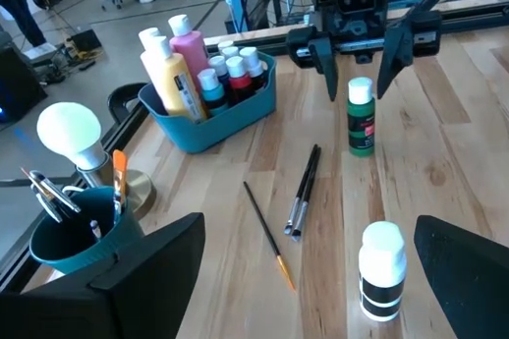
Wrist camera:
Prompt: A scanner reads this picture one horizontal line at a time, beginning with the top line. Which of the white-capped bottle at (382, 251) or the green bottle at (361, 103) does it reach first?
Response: the green bottle

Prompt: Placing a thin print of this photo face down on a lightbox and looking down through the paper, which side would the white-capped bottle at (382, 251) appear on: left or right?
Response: left

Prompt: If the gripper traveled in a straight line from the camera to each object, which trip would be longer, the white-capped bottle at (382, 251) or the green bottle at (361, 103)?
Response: the green bottle

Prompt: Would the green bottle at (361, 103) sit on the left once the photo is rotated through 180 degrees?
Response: yes

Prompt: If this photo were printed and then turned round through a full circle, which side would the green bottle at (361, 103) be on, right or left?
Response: right

